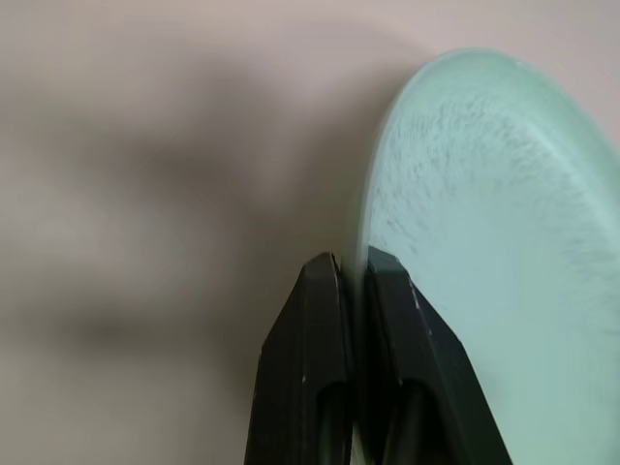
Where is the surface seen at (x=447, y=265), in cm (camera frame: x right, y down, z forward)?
(4.8, 1.1, 12.9)

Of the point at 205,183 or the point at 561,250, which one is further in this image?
the point at 561,250

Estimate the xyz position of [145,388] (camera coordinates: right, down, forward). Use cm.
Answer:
(-4.1, 4.1, 9.8)

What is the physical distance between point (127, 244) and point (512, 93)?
0.519 ft

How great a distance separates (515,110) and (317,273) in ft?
0.448

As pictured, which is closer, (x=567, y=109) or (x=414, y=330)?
(x=414, y=330)

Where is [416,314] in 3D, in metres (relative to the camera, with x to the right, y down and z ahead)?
(0.020, 0.015, 0.069)

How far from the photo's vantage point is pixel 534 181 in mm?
171

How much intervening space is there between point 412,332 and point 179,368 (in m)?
0.067

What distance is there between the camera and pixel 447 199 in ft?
0.449

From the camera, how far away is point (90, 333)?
0.323 feet

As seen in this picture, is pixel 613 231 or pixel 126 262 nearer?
pixel 126 262

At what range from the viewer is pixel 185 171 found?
12.0 cm

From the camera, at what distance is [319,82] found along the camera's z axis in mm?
152

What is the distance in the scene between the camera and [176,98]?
125 millimetres

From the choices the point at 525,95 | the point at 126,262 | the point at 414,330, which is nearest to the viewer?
the point at 414,330

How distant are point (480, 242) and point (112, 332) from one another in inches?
4.94

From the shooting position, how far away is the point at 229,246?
0.119 meters

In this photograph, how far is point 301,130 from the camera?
0.467 ft

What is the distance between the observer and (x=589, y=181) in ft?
0.605

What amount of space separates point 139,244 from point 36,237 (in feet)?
0.084

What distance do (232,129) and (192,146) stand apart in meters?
0.016

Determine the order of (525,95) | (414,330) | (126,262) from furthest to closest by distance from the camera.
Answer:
(525,95), (126,262), (414,330)
